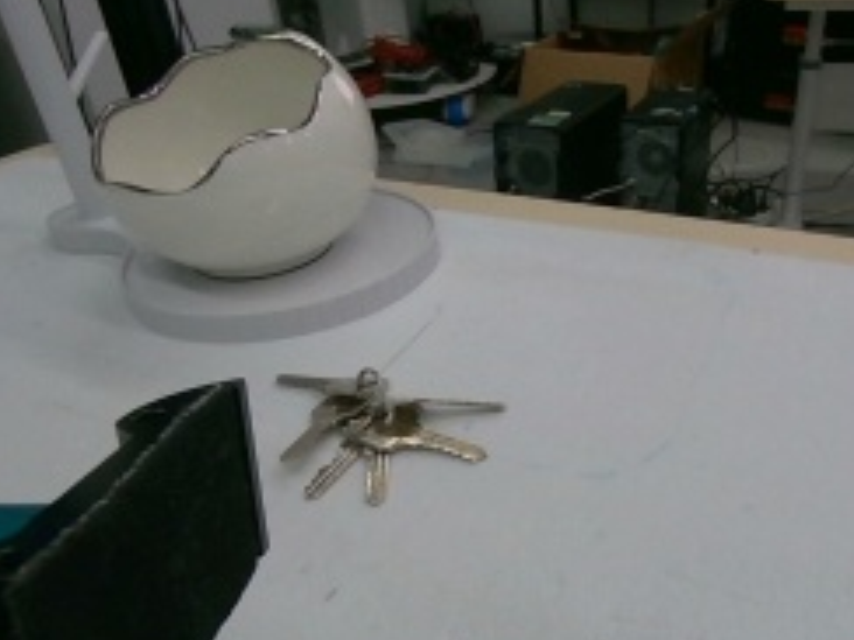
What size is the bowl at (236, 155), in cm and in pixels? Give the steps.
Actual size ≈ 12.5 cm
Edge pixels: (121, 221), (362, 101)
Size in the image = sqrt((362 - 121)^2 + (221 - 101)^2) = 269 px
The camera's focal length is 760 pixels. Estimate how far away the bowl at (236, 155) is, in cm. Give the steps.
Distance = focal length * actual size / size in the image = 760 * 12.5 / 269 = 35.3 cm
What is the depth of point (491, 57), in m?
3.246
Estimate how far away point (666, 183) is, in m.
1.789
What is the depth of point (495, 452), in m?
0.285
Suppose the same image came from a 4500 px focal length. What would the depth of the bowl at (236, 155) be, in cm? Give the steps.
Distance = focal length * actual size / size in the image = 4500 * 12.5 / 269 = 209.1 cm
